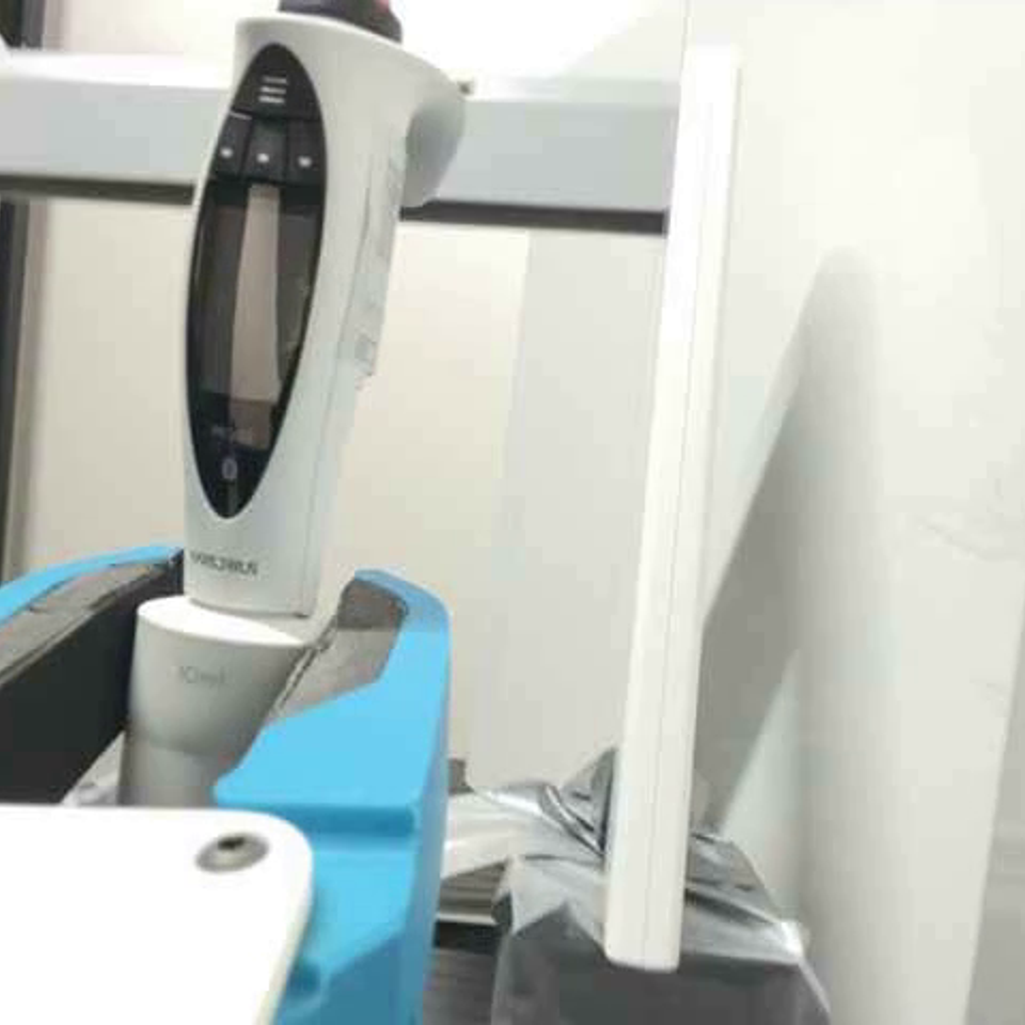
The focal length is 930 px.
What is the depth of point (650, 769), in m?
0.265
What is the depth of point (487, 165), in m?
0.315
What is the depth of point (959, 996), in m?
0.276
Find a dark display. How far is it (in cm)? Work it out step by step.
Location: (257, 244)
Edge pixels: (218, 512), (284, 49)
Size in pixels = sqrt((284 - 218)^2 + (512 - 49)^2) = 468 px
Real size ≈ 5.7 cm
Distance = focal length * real size / size in pixels = 930 * 5.7 / 468 = 11.3 cm
